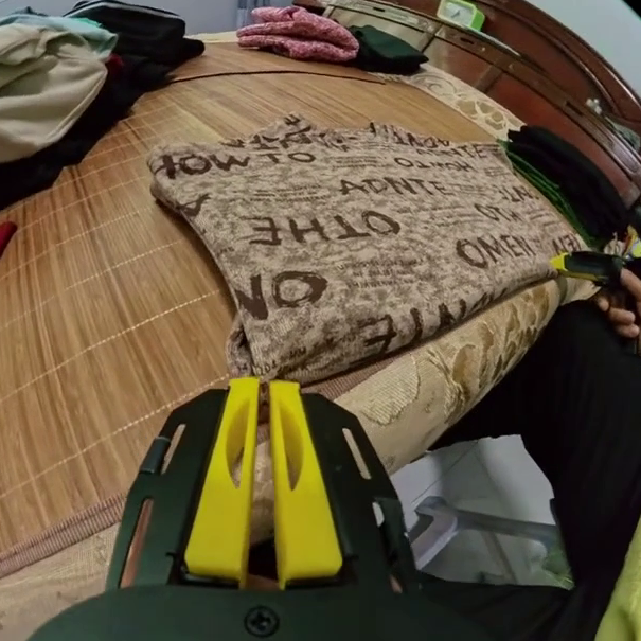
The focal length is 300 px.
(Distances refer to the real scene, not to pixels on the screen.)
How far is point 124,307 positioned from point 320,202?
256 millimetres

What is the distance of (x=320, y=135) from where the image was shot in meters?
0.526

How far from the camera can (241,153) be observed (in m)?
0.402

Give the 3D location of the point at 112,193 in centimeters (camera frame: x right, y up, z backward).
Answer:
(-28.6, 20.5, -35.6)

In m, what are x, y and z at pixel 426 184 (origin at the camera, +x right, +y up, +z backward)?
(0.186, 0.236, -0.490)

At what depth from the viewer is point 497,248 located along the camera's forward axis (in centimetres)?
41.7

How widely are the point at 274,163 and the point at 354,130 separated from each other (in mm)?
325

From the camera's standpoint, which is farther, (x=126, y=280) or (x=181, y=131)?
(x=181, y=131)

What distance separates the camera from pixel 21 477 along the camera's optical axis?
0.142 metres

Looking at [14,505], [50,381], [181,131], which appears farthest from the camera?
[181,131]

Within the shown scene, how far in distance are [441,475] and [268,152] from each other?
1.191 metres

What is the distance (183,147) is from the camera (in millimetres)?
347

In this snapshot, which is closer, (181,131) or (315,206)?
(315,206)

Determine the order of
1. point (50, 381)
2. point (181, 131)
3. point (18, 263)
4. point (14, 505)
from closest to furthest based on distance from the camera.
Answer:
point (14, 505) < point (50, 381) < point (18, 263) < point (181, 131)

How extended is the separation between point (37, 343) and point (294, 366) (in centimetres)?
26.2

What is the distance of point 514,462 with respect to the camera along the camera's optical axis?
3.889ft

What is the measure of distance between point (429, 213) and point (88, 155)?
1.915ft

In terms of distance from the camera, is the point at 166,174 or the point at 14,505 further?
the point at 166,174

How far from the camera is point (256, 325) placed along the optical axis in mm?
227

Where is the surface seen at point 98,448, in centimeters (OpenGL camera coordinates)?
(-17.9, -9.7, -18.1)

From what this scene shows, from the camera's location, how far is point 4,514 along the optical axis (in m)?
0.117

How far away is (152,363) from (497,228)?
543mm

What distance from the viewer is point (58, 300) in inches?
9.64
